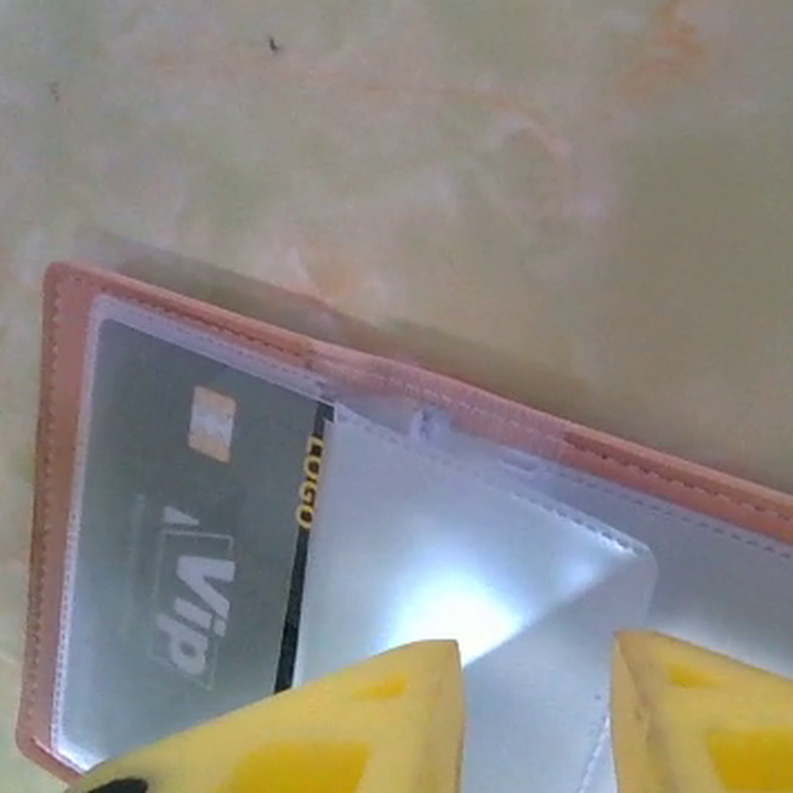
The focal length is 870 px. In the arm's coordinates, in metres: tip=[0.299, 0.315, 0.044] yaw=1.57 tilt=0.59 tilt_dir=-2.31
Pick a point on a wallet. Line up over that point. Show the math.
Wallet: at (272, 506)
Where the gripper would land: (630, 587)
Offset right in the image ≈ -0.063 m
Offset up in the image ≈ 0.006 m
Image right, in the arm's axes = (cos(yaw), sin(yaw)) = (cos(1.57), sin(1.57)) = (0.001, 1.000)
Image up, in the arm's axes = (-sin(yaw), cos(yaw)) = (-1.000, 0.001)
Move = offset right × image right + offset up × image up = -0.063 × (0.001, 1.000) + 0.006 × (-1.000, 0.001) = (-0.006, -0.063) m
Target = tip + move = (0.299, 0.315) + (-0.006, -0.063) = (0.293, 0.252) m
Length of the move = √((-0.006)² + (-0.063)²) = 0.063 m
Lined up to begin with (within 0.02 m)? 0.063 ≥ 0.02, so no
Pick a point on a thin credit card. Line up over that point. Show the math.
Thin credit card: at (203, 439)
Where the gripper would land: (630, 587)
Offset right in the image ≈ -0.077 m
Offset up in the image ≈ 0.017 m
Image right, in the arm's axes = (cos(yaw), sin(yaw)) = (cos(1.57), sin(1.57)) = (0.001, 1.000)
Image up, in the arm's axes = (-sin(yaw), cos(yaw)) = (-1.000, 0.001)
Move = offset right × image right + offset up × image up = -0.077 × (0.001, 1.000) + 0.017 × (-1.000, 0.001) = (-0.017, -0.077) m
Target = tip + move = (0.299, 0.315) + (-0.017, -0.077) = (0.282, 0.238) m
Length of the move = √((-0.017)² + (-0.077)²) = 0.079 m
Lined up to begin with (within 0.02 m)? 0.079 ≥ 0.02, so no
